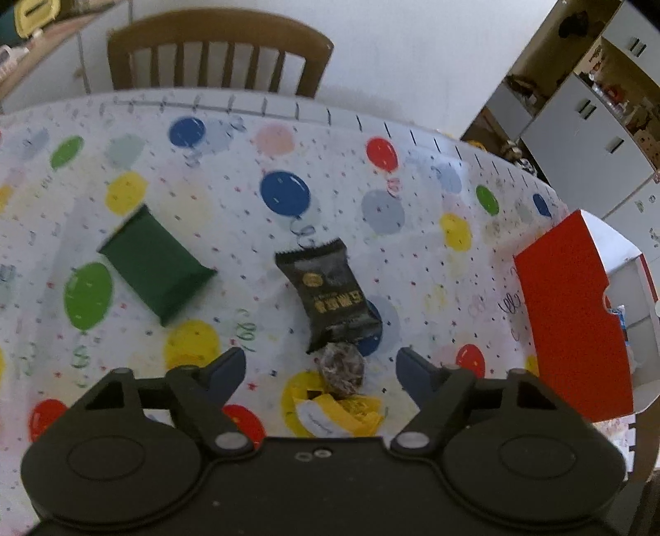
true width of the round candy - 1.1 inches
